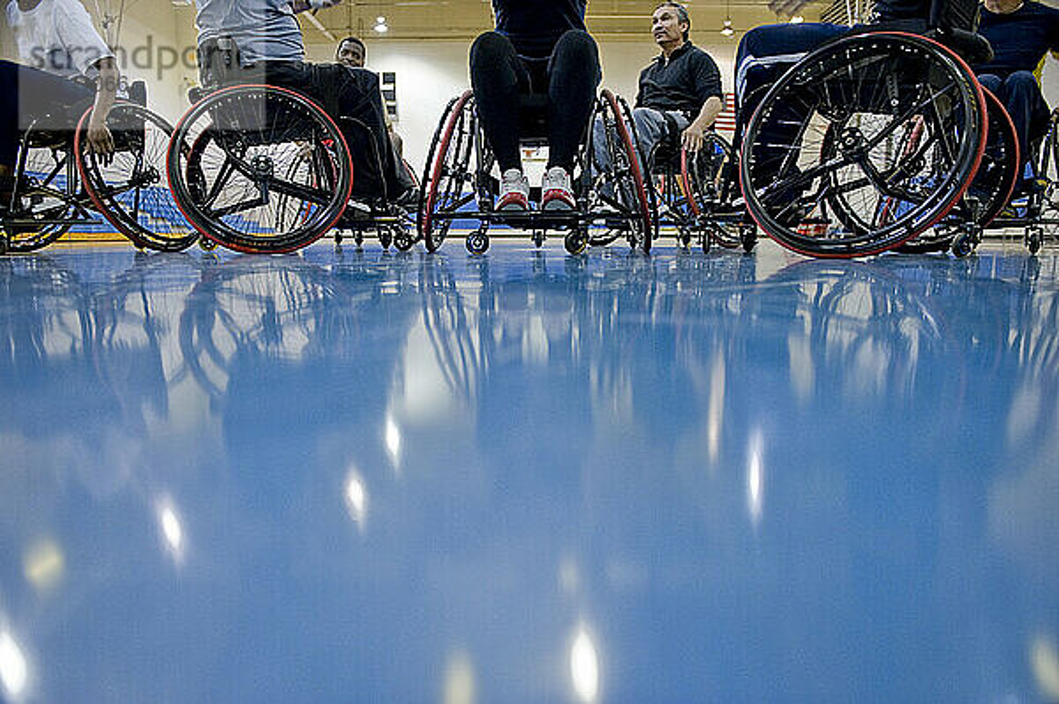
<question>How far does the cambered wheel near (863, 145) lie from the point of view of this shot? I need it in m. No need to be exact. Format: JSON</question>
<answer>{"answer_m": 2.3}</answer>
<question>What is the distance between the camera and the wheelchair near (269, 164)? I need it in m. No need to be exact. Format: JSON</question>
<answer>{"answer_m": 2.9}</answer>
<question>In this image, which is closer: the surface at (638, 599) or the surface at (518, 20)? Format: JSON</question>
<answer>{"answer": "surface at (638, 599)"}</answer>
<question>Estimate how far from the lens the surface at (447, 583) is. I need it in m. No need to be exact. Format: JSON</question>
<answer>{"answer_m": 1.1}</answer>
